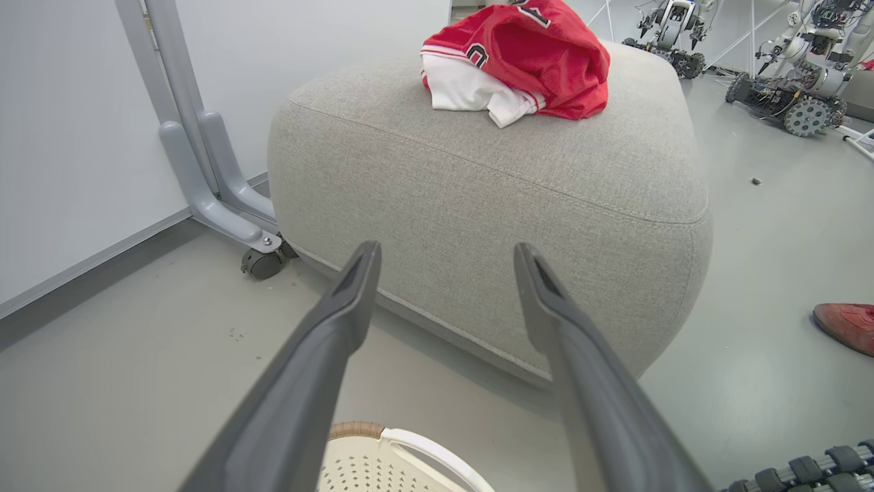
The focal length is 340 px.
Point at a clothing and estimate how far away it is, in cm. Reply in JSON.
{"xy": [523, 43], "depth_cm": 31.6}
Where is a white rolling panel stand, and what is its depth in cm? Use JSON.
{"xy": [192, 132], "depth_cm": 56.6}
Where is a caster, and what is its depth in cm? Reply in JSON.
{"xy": [262, 265], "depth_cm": 58.0}
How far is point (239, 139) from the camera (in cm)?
65.2
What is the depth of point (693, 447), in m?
0.45
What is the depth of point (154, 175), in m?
0.54
